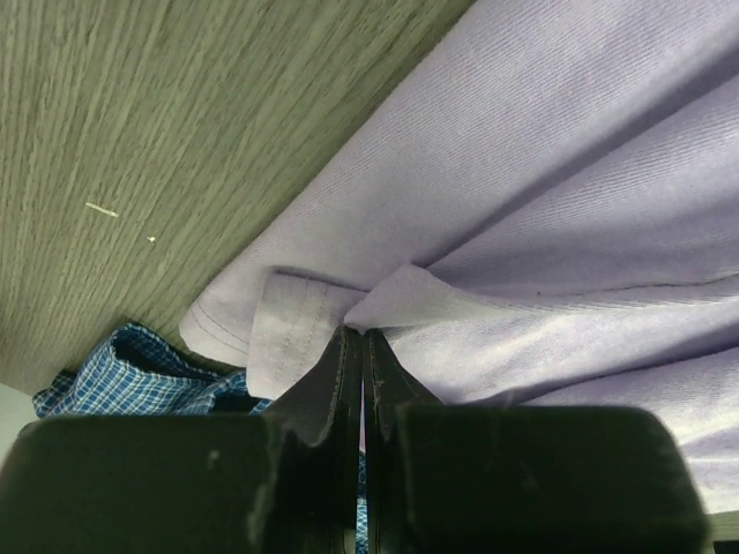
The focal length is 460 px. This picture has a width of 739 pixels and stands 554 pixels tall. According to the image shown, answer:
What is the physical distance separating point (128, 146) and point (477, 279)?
10.8cm

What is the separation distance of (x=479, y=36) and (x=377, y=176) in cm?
4.1

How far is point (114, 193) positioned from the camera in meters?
0.143

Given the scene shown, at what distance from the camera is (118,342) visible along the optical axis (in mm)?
199

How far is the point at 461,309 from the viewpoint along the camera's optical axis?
0.457 feet

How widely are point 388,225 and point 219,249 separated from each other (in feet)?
0.200

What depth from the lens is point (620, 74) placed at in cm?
8.9

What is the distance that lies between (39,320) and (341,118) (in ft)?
0.668

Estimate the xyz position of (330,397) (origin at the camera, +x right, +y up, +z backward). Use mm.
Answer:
(-7, -22, -85)

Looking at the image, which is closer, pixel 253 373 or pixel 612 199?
pixel 612 199

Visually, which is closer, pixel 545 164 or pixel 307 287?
pixel 545 164

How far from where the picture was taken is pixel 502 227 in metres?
0.122

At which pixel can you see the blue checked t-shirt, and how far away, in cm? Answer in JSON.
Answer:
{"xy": [127, 364], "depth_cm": 19.3}

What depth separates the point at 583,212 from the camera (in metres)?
0.112

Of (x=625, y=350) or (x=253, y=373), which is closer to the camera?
(x=625, y=350)

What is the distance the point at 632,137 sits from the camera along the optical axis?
0.326 feet

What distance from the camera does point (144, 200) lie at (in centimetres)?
14.3

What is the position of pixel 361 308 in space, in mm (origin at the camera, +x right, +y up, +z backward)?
(-3, -9, -146)
